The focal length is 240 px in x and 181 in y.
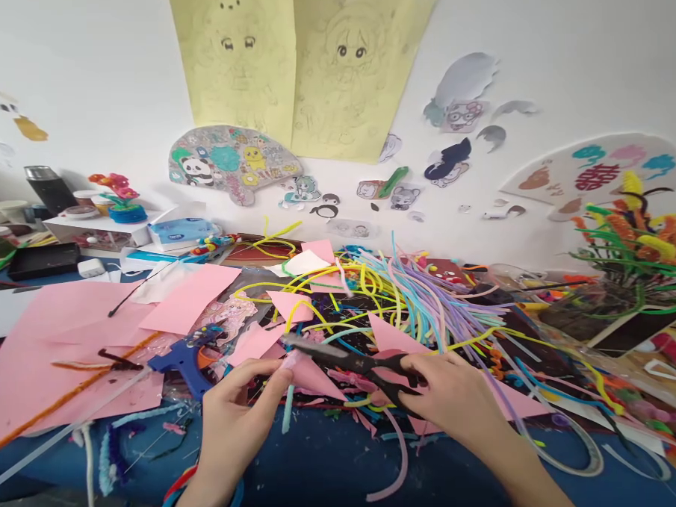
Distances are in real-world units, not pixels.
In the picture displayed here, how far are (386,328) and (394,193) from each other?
1.332 feet

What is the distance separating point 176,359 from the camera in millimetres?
287

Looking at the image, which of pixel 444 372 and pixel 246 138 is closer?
pixel 444 372

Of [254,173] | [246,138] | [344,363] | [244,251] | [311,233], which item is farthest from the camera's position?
[311,233]

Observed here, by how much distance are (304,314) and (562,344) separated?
1.674 feet

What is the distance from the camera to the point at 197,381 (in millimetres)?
276

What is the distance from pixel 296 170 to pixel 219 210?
263 mm

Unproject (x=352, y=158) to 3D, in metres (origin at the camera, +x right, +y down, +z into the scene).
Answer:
(0.026, -0.275, 0.537)

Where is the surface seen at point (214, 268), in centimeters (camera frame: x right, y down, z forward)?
(-27.1, 4.2, 48.4)

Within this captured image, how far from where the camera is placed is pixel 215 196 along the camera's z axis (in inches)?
23.35

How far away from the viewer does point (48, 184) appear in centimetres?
51.9

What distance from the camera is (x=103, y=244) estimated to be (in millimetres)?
563

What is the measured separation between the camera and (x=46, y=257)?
0.49m

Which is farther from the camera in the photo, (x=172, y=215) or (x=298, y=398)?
(x=172, y=215)

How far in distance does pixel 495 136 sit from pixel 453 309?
45.4cm

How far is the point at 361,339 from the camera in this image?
408 millimetres

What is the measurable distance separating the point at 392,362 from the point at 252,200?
0.55 meters

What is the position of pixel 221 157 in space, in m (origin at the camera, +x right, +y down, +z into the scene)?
(-0.267, -0.290, 0.519)

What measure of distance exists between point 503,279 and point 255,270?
2.330 feet

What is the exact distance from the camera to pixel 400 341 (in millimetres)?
398

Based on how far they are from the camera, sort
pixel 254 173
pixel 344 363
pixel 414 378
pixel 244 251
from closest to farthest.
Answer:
pixel 344 363 → pixel 414 378 → pixel 254 173 → pixel 244 251

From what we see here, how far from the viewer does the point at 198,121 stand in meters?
0.47
